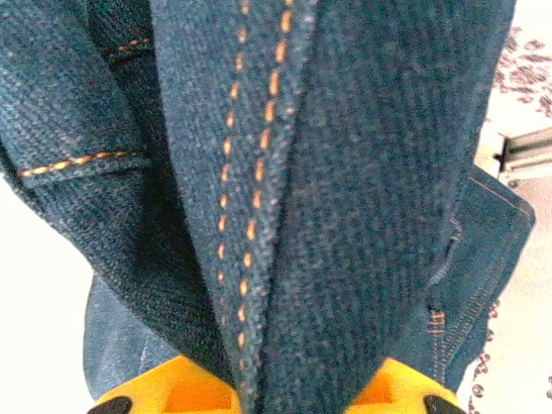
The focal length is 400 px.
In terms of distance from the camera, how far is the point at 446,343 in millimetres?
298

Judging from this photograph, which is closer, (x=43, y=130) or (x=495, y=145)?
(x=43, y=130)

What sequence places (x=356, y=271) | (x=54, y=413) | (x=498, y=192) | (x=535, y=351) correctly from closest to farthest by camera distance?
(x=356, y=271) < (x=54, y=413) < (x=498, y=192) < (x=535, y=351)

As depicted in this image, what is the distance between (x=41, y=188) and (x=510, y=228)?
1.150ft

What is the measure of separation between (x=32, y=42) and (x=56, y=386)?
0.944 ft

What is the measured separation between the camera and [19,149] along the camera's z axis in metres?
0.06

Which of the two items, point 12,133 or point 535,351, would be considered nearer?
point 12,133

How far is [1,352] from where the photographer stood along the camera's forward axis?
0.873 feet

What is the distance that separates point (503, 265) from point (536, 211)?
0.498ft

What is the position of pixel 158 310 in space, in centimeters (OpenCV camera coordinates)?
(-2.1, 1.8, 7.0)

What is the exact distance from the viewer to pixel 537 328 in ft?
1.29

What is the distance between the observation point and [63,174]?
6.3 cm

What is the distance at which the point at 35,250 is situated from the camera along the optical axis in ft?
0.91

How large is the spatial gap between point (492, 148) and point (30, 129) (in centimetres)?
46.6

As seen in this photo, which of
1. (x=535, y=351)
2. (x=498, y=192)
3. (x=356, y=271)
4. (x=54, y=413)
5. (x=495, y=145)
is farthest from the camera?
(x=495, y=145)

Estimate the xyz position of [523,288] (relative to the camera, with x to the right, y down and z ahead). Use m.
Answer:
(0.258, 0.085, 0.419)

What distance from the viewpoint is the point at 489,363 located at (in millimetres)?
427

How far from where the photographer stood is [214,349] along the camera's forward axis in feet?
0.23

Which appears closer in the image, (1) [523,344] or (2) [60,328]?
(2) [60,328]

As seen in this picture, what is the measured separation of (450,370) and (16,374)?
1.027 feet

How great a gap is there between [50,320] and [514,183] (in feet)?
1.59

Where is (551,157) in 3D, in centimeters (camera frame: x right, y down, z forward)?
(28.7, -5.2, 41.8)

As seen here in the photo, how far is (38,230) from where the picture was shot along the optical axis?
0.28 m
